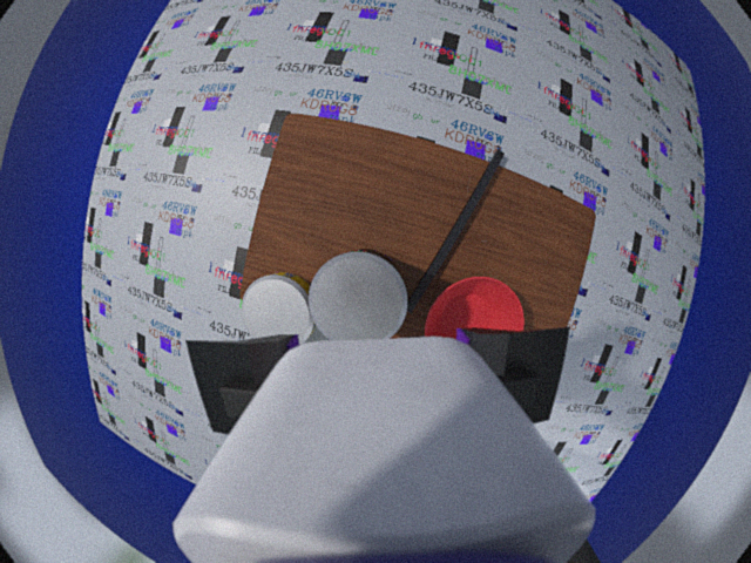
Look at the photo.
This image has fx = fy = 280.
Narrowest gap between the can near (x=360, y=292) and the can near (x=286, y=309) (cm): 2.0
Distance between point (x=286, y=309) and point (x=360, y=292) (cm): 11.7
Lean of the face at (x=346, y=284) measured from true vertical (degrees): 90
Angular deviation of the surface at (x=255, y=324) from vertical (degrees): 89
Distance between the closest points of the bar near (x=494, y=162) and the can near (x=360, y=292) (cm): 1.3
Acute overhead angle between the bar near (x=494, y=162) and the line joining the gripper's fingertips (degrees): 57
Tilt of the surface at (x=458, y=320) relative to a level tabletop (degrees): 0
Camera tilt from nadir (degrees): 8
